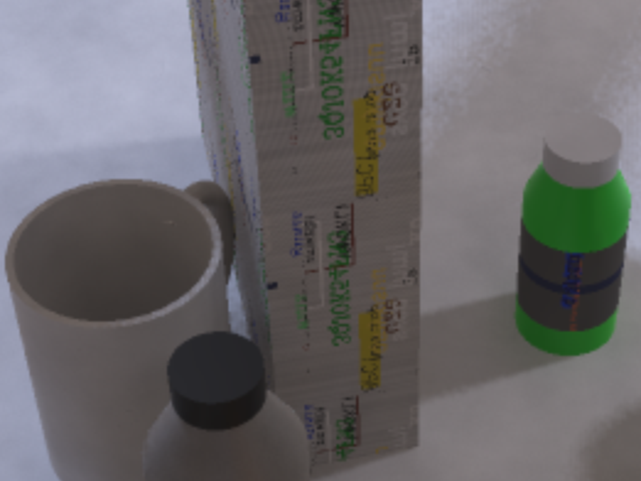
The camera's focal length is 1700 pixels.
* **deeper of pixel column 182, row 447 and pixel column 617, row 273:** Pixel column 617, row 273
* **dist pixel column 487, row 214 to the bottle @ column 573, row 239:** 11.4 centimeters
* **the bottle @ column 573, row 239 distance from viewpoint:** 65.9 centimeters
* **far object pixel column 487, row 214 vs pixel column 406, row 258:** Pixel column 487, row 214
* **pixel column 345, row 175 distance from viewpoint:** 56.6 centimeters
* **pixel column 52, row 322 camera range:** 59.0 centimeters
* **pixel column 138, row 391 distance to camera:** 60.9 centimeters
